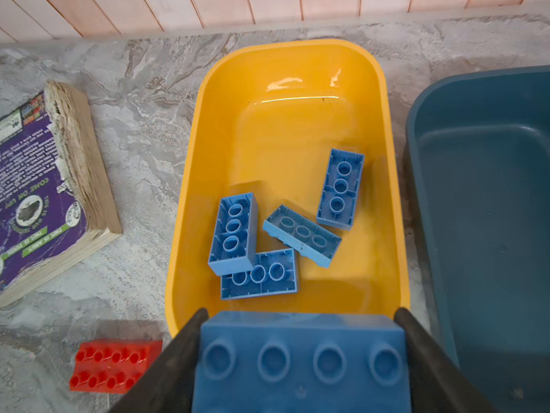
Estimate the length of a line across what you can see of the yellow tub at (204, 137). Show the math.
Real size: about 16.3 cm
Opposite edges: (180, 193), (397, 175)
Size in the image = sqrt((397 - 180)^2 + (193 - 175)^2) = 218 px
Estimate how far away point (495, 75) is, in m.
0.21
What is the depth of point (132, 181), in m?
0.29
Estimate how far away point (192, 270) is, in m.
0.20
